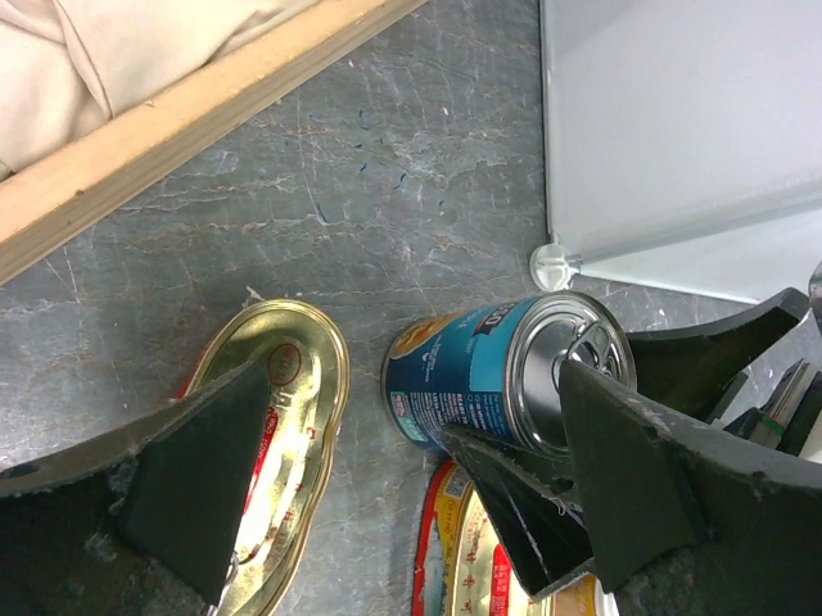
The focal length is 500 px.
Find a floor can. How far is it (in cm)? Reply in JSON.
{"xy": [478, 368], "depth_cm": 22.4}
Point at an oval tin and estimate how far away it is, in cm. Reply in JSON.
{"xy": [287, 334], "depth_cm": 22.9}
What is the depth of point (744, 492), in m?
0.060
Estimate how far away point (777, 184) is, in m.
0.250
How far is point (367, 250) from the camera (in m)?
0.304
